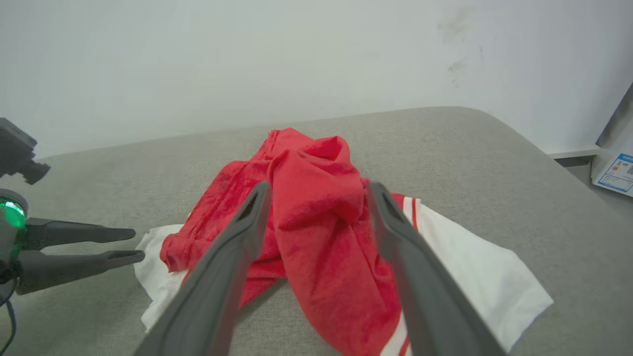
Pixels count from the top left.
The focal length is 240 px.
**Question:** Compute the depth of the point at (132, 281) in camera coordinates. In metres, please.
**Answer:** 0.227

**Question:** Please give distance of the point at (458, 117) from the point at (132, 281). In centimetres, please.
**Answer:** 51.4

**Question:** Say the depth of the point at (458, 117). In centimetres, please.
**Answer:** 42.1

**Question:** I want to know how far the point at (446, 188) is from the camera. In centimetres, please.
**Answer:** 28.1

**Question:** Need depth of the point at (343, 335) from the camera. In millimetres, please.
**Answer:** 159

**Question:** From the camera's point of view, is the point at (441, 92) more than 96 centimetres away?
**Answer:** nope

